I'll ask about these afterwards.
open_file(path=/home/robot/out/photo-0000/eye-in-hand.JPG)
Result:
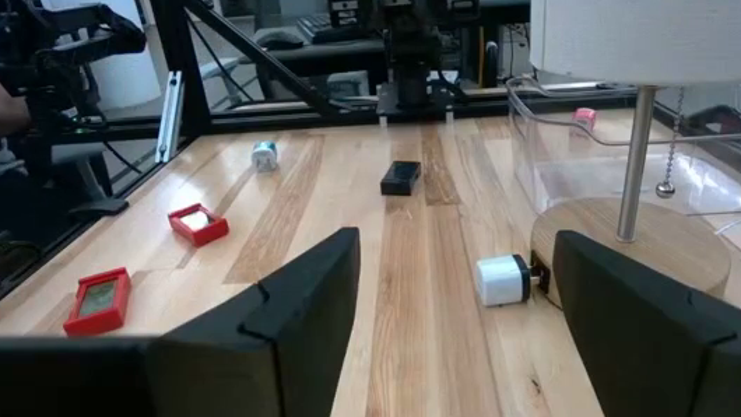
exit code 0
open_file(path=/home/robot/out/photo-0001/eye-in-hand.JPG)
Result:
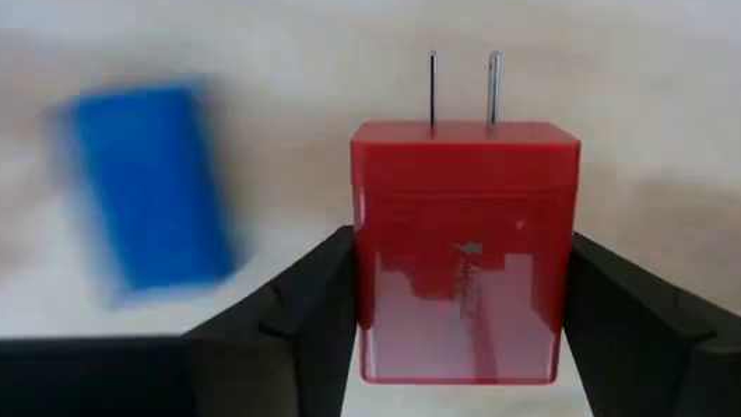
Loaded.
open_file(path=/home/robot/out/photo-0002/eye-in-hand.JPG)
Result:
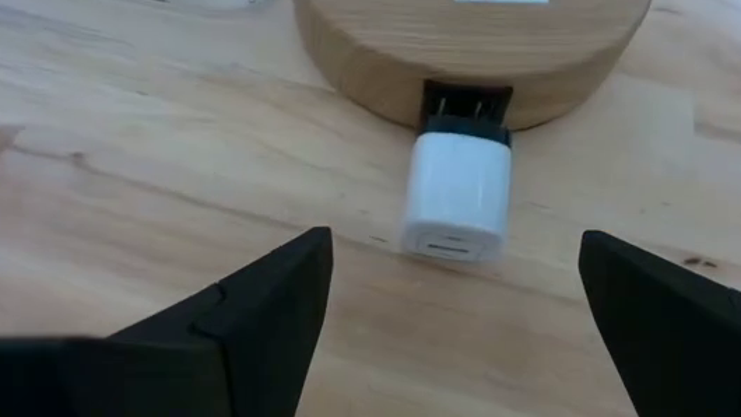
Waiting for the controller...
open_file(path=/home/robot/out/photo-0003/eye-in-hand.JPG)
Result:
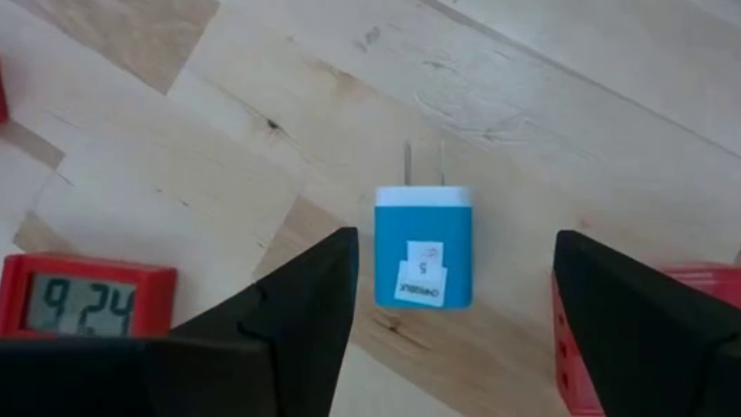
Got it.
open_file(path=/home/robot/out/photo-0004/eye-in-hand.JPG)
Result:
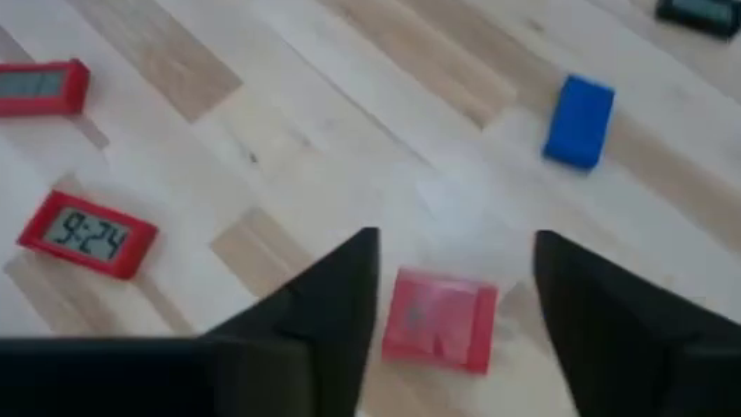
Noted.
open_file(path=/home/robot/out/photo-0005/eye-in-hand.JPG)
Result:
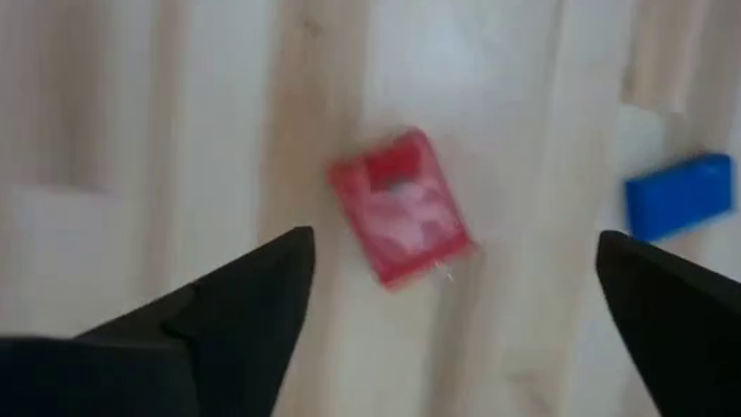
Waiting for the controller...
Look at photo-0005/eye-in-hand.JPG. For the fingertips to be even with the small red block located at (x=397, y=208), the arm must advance 77 mm.
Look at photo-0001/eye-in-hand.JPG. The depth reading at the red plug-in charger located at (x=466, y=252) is 88 mm.
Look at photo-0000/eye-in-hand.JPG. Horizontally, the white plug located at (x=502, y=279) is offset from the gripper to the right.
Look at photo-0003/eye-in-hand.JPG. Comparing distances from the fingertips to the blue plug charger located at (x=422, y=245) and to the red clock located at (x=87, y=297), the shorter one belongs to the blue plug charger.
